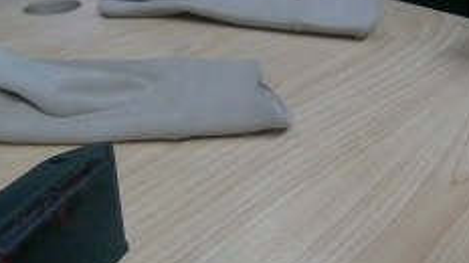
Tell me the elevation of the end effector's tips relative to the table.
0.061 metres

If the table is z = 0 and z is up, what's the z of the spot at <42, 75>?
0.018 metres

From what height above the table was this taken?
0.131 metres

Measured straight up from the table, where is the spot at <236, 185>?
0.000 metres

